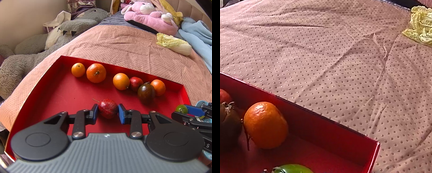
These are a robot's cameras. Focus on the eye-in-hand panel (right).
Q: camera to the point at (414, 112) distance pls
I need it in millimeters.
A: 262 mm
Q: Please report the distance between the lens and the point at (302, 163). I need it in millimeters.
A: 190 mm
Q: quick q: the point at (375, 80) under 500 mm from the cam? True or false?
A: True
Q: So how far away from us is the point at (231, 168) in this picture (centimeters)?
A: 17.5 cm
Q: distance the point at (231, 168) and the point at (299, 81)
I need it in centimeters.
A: 13.1 cm
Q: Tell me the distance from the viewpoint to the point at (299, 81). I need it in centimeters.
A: 27.6 cm
